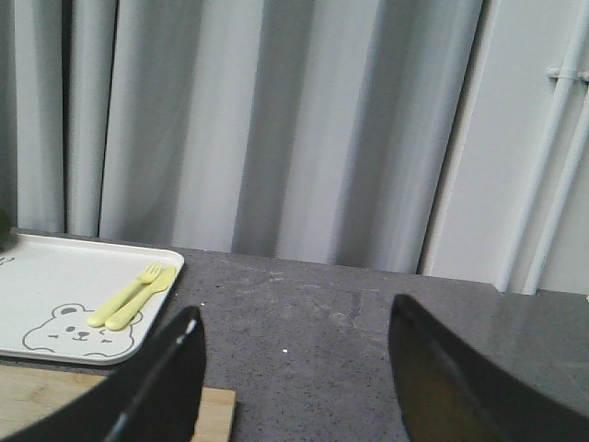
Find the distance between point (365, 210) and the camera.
76.7 cm.
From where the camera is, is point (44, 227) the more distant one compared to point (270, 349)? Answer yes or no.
Yes.
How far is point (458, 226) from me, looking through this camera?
73.9 cm.
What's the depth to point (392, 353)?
11.1 cm.
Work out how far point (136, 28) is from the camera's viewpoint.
65.3 cm.
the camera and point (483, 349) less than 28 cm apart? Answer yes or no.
No.
